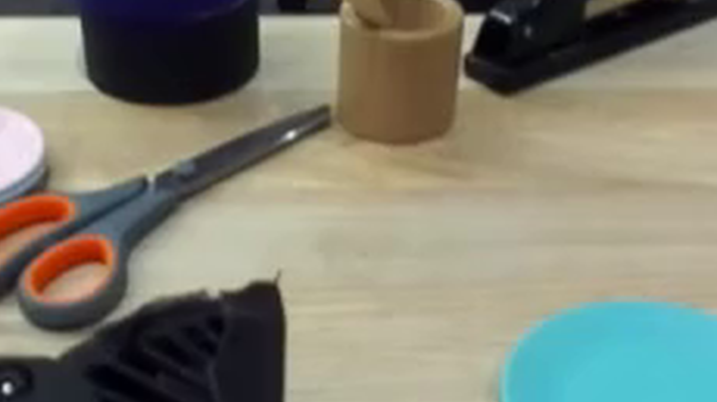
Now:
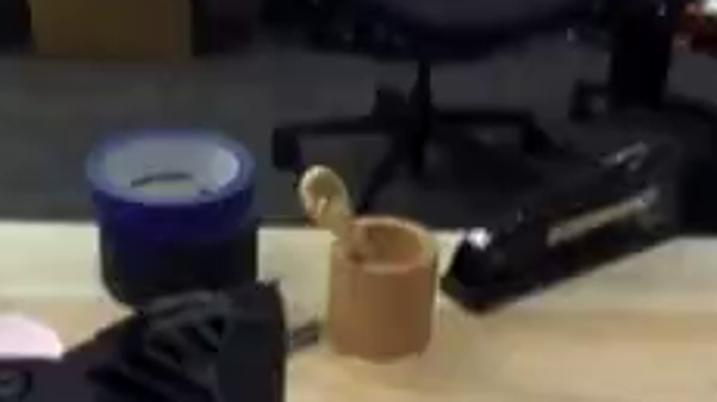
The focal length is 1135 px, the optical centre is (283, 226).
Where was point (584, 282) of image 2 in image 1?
[626, 60]
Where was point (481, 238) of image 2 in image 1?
[507, 16]
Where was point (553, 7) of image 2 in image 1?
out of view
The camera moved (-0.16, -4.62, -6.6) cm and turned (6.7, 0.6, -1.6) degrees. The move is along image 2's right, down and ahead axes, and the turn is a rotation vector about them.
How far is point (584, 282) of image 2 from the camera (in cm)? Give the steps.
Same point in image 1: (626, 60)
Lens distortion: small
Without the rotation = (626, 60) rotated by (-6.7, -0.6, 1.6) degrees = (612, 203)
Disparity in y = 203 - 282 = -79 px
Pixels from centre = 203 - 226 = -23 px
Depth = (focal length * move down - pixels from centre * move ahead) / disparity = (1135 * (-4.62) - (-23) * (-6.6)) / (-79) = (-5243.7 - 151.8) / (-79) = -5395.5 / (-79) = 68.3 cm
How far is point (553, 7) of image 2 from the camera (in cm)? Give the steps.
Same point in image 1: out of view, so can't triangulate
Estimated depth ≈ 233.1 cm
